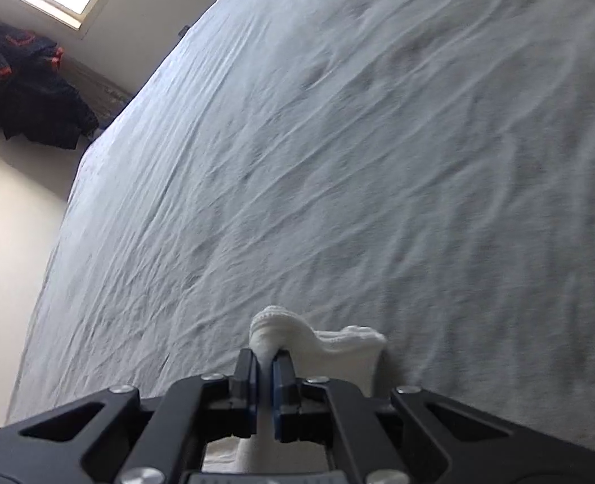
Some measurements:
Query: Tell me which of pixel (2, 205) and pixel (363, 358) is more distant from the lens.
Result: Pixel (2, 205)
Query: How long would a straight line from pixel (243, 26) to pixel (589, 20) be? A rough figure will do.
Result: Approx. 73 cm
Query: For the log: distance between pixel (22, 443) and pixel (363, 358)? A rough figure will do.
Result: Approx. 14 cm
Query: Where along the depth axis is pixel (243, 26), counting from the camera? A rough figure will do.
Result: Approx. 79 cm
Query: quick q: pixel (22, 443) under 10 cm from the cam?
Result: Yes
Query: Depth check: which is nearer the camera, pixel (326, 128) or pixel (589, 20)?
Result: Pixel (589, 20)
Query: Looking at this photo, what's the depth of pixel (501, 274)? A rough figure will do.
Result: Approx. 20 cm
